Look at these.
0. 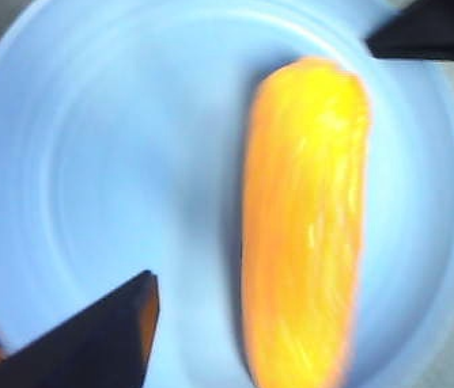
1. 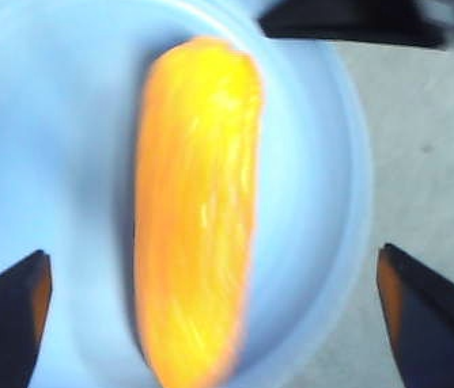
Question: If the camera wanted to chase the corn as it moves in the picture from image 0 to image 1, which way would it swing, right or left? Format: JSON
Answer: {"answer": "left"}

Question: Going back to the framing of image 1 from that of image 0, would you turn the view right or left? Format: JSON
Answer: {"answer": "right"}

